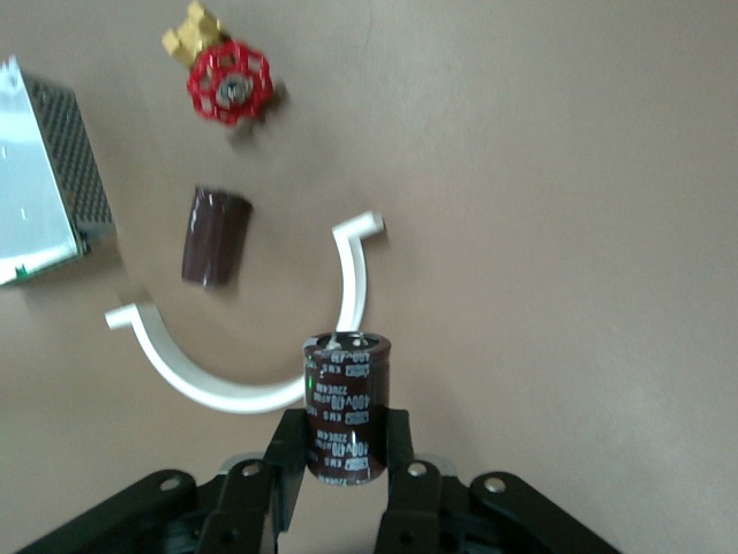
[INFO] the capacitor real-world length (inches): 2.0
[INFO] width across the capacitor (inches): 1.1
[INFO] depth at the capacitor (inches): 5.7
